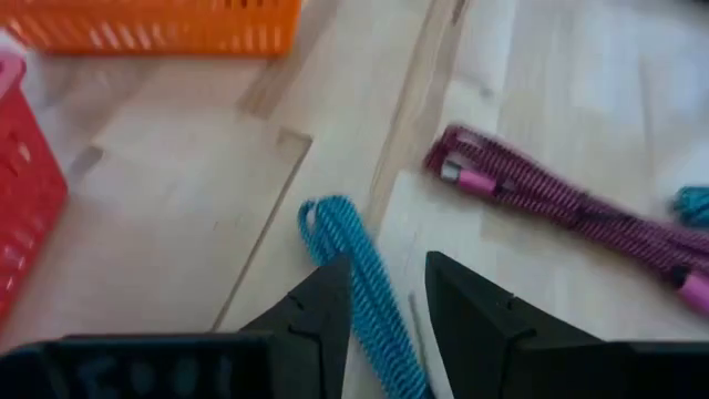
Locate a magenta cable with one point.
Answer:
(554,200)

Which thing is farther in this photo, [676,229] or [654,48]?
[654,48]

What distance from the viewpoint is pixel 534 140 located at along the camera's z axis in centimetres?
19.7

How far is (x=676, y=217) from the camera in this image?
186 millimetres

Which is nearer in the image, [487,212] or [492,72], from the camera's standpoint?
[487,212]

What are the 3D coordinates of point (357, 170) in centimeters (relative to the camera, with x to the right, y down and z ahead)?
(0.0, -1.5, 16.9)

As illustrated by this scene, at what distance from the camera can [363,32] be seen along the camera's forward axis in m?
0.217

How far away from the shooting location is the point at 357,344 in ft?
0.434

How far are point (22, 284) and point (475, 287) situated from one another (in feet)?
0.486

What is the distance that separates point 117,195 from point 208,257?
0.154 ft

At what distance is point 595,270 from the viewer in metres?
0.163

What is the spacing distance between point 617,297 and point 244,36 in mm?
215

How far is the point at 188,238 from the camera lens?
0.141 metres

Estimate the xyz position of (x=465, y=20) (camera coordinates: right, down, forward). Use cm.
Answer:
(7.3, -12.2, 24.0)

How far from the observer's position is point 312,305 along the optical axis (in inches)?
2.79

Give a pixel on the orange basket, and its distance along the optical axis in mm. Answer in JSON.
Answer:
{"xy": [155, 26], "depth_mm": 165}

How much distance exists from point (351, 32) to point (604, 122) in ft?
0.528

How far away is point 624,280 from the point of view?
163 millimetres

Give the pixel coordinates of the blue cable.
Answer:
(371, 290)

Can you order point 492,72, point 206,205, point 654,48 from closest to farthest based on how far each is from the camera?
1. point 206,205
2. point 492,72
3. point 654,48

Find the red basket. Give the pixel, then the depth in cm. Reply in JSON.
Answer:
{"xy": [27, 200], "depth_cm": 11.4}
